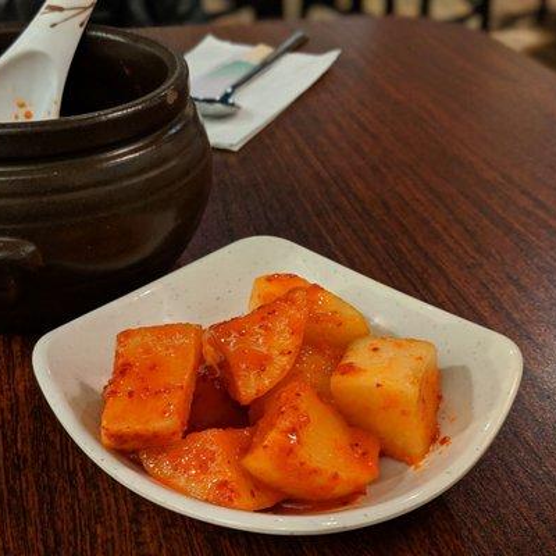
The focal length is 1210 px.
**Could you estimate how far the dark brown ceramic pot is from the camera?
(1) 25.6 centimetres (2) 43.9 centimetres**
(2) 43.9 centimetres

